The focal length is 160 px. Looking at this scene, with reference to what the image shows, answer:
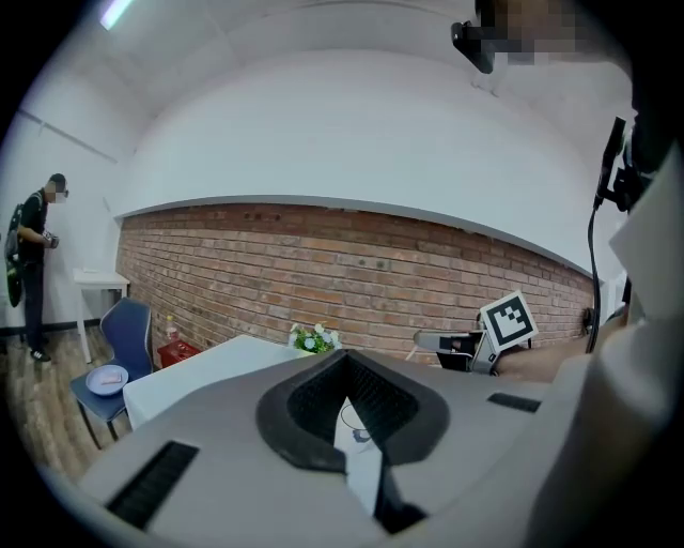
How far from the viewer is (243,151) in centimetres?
64.1

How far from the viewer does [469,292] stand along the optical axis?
66.4 centimetres

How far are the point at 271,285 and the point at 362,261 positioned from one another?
0.445 metres

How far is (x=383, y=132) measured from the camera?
23.25 inches

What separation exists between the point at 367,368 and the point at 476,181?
89.6 centimetres

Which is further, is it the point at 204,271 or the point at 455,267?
the point at 204,271

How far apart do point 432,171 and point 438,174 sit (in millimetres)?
31

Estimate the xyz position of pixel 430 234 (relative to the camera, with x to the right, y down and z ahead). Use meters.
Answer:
(0.414, -0.175, 0.692)

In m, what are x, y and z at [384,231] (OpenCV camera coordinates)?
(0.192, -0.185, 0.710)

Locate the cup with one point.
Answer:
[358,434]

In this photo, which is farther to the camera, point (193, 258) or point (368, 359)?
point (193, 258)

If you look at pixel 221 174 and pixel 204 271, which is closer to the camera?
pixel 221 174

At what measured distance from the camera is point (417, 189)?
57.1 cm

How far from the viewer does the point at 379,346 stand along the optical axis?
26.99 inches

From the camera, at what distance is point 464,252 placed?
0.676 meters

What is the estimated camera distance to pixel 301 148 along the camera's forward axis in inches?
24.19

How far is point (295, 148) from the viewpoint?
617 mm

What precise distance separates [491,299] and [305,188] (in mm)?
1037
